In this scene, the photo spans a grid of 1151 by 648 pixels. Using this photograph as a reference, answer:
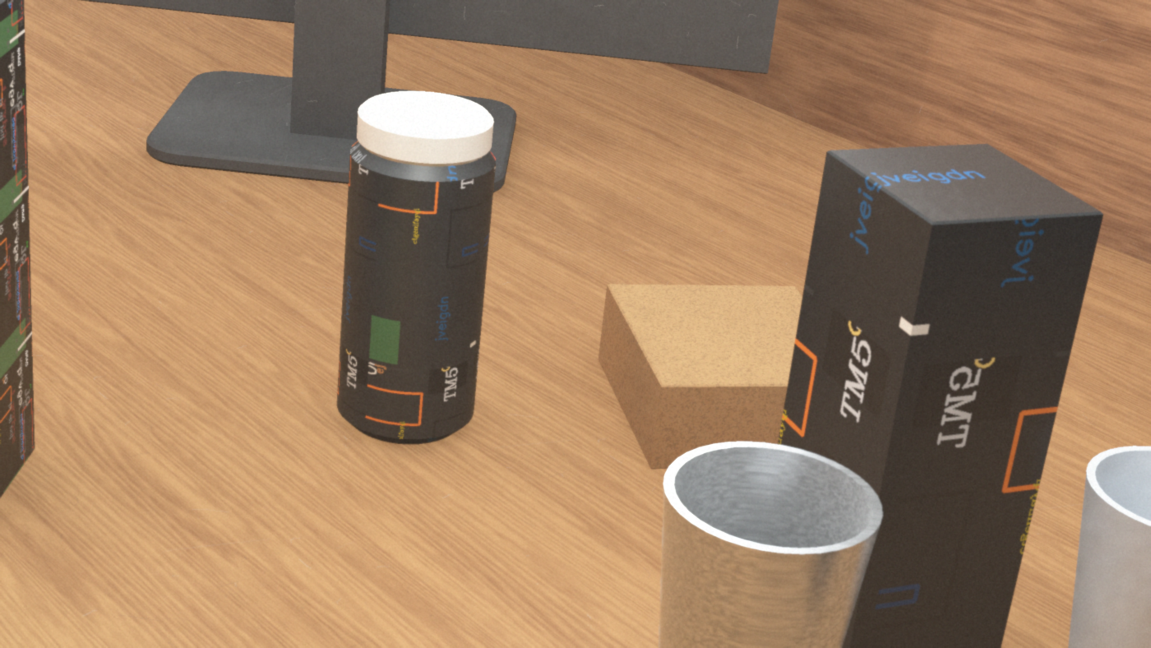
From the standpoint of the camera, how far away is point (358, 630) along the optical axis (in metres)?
0.681

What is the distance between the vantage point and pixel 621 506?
30.88 inches

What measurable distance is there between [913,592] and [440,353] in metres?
0.244

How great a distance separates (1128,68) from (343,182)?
0.478 metres

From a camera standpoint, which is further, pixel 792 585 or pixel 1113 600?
pixel 1113 600

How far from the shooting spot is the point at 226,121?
1.153m

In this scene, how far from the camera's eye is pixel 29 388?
75.9 cm

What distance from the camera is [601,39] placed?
114.1cm

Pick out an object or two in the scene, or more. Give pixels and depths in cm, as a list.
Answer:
- monitor (354, 68): 112.7 cm
- jar (415, 266): 77.2 cm

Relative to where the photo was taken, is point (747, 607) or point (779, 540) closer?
point (747, 607)

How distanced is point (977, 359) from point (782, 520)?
0.279 feet

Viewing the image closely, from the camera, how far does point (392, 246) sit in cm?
77.0

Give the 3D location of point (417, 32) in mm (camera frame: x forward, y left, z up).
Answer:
(1143, 99, 182)

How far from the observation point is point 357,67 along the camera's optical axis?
1.127m

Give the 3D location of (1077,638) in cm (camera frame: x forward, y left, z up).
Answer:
(68.8, -18.9, -11.8)

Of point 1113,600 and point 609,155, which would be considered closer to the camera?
point 1113,600

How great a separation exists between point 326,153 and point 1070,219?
60.8cm

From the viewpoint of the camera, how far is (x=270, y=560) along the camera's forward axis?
0.718 m
